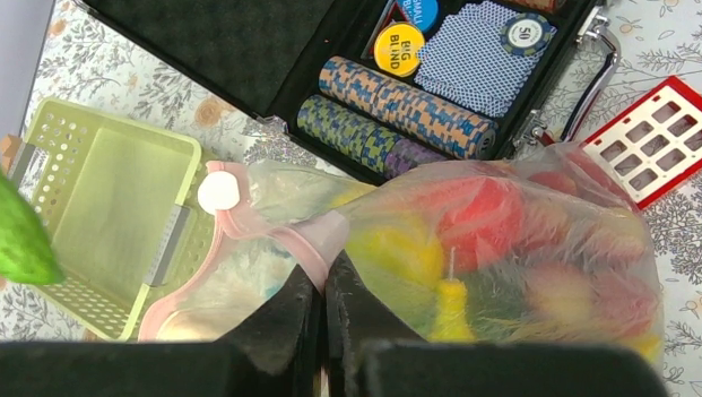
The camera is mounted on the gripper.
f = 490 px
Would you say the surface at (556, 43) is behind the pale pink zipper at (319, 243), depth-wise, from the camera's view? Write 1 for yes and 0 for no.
1
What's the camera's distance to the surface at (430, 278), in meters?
0.203 meters
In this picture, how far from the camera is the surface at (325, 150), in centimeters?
46.8 centimeters
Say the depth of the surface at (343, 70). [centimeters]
45.9 centimeters
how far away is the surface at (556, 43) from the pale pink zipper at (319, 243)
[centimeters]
33.8 centimeters
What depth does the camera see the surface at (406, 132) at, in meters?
0.436 meters
